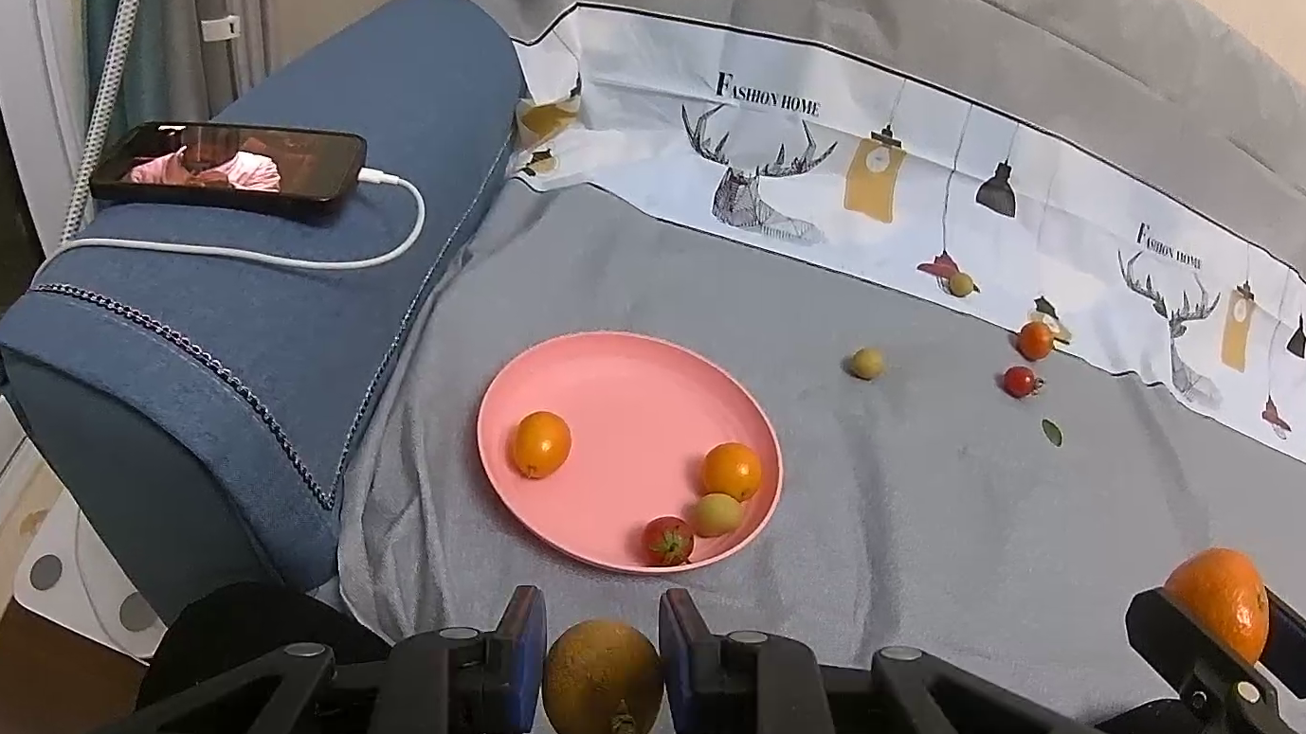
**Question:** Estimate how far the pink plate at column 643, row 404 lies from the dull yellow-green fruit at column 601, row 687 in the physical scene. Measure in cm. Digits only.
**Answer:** 37.6

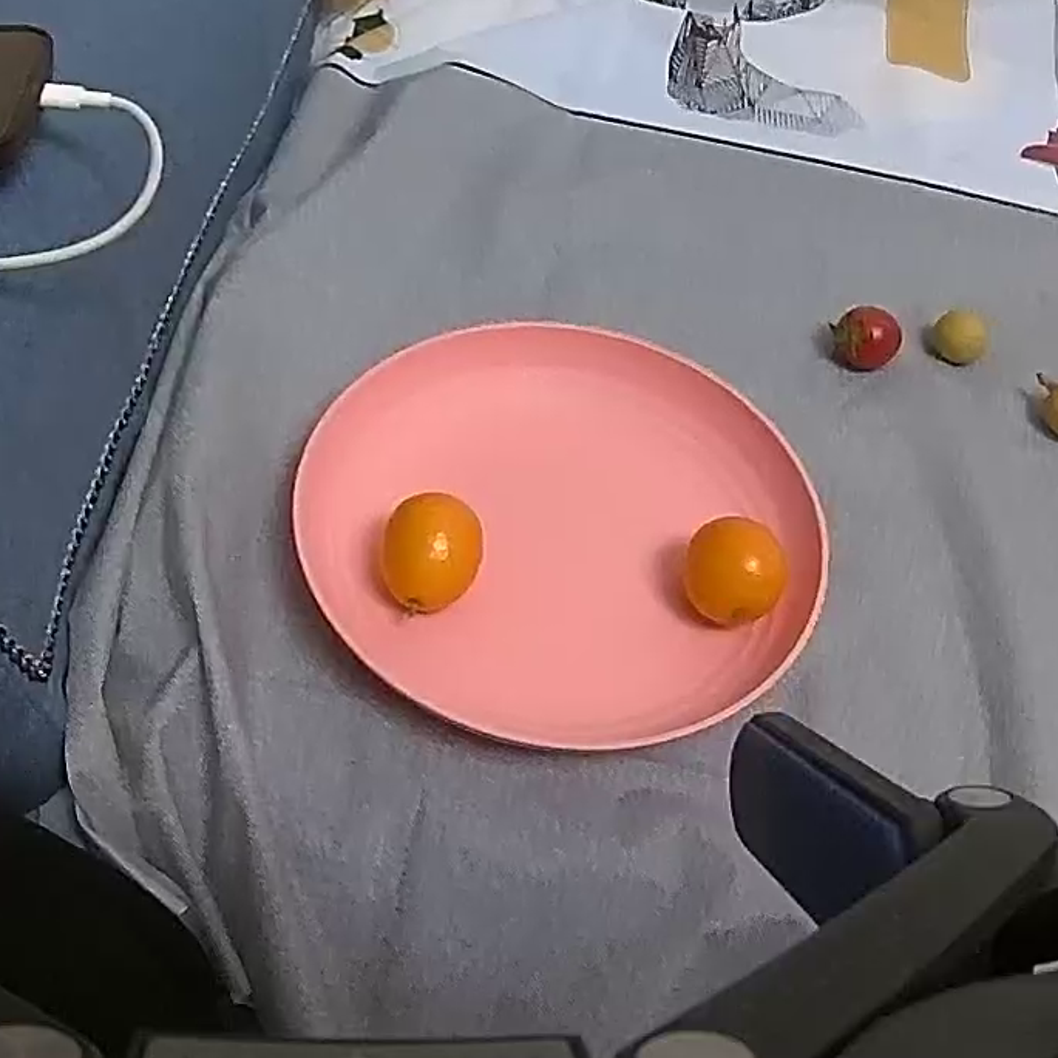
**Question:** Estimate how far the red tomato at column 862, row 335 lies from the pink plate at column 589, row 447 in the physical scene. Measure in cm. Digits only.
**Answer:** 15.6

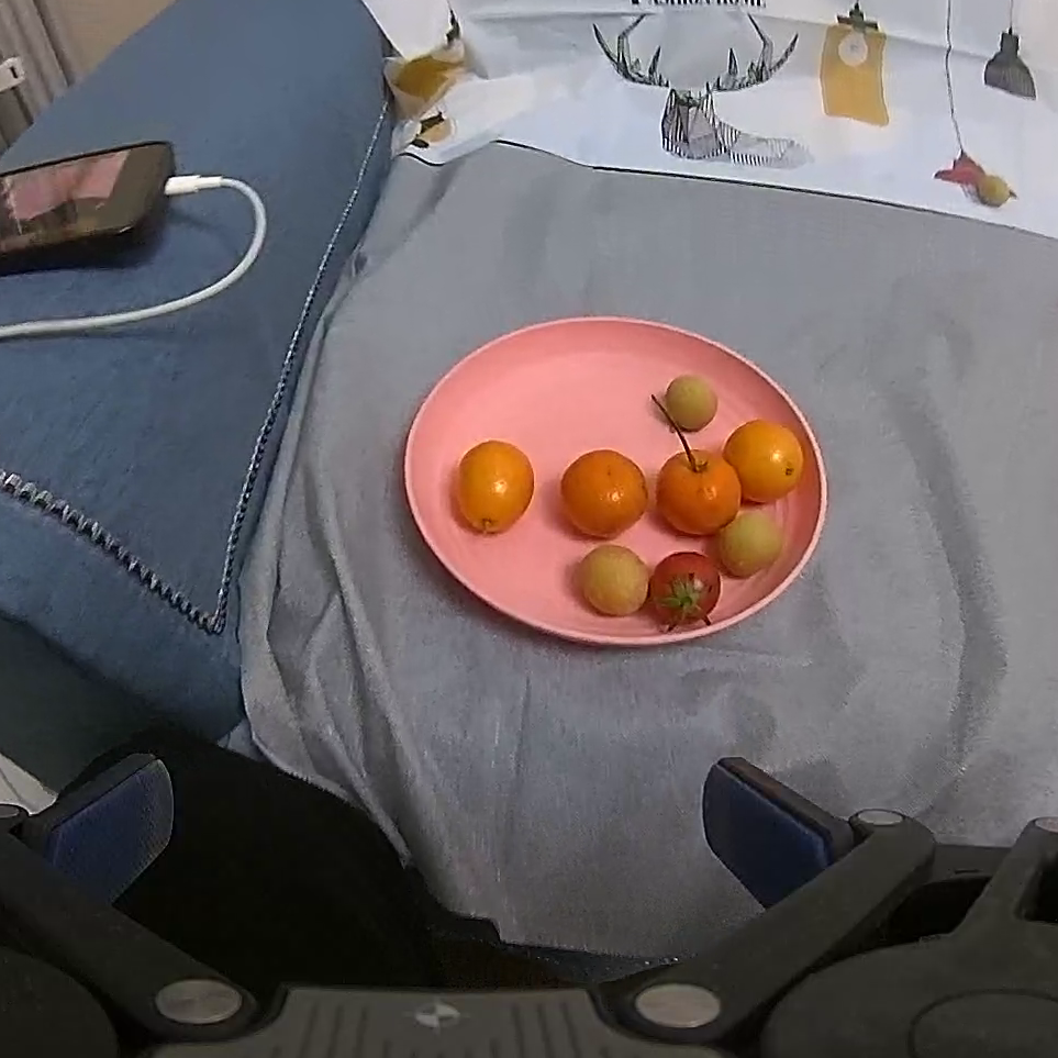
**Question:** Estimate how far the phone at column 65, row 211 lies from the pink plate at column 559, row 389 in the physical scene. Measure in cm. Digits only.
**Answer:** 26.0

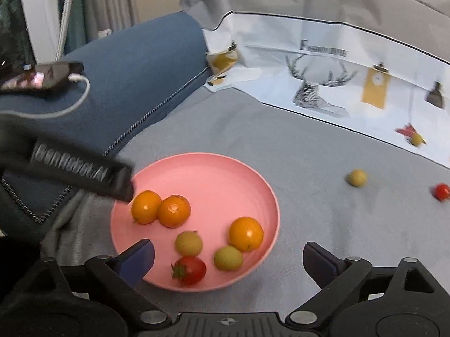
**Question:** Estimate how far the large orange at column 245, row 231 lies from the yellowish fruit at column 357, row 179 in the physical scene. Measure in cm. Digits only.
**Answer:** 20.4

